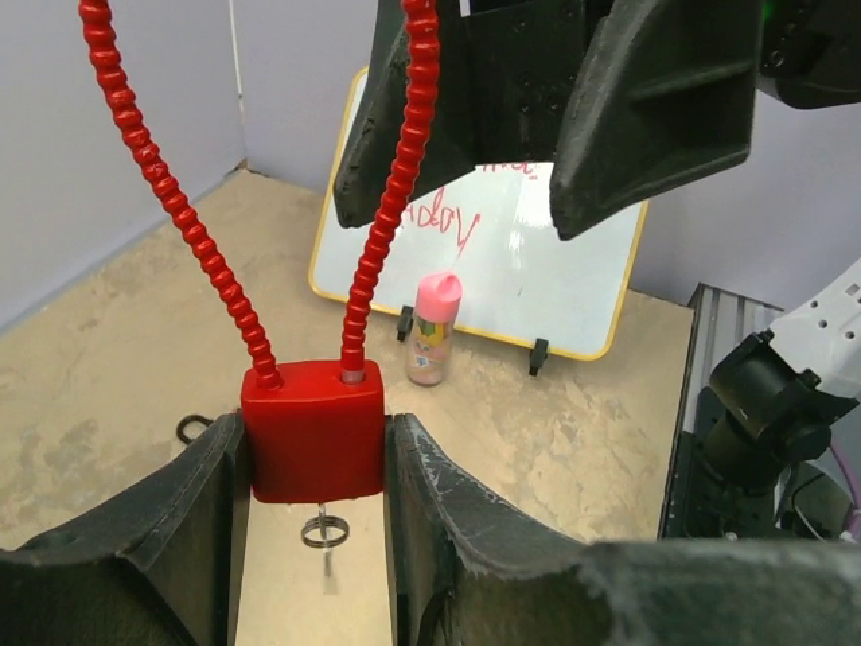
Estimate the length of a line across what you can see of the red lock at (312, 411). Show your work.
True span ≈ 3.3 cm
Edge pixels: (309, 361), (320, 502)
Apparent span = sqrt((320 - 309)^2 + (502 - 361)^2) = 141 px
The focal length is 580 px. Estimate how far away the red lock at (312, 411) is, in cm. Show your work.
Depth = focal length * true span / apparent span = 580 * 3.3 / 141 = 13.6 cm
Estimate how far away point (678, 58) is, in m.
0.139
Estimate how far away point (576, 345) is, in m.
0.614
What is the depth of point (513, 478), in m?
0.541
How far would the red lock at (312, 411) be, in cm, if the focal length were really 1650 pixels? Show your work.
Depth = focal length * true span / apparent span = 1650 * 3.3 / 141 = 38.6 cm
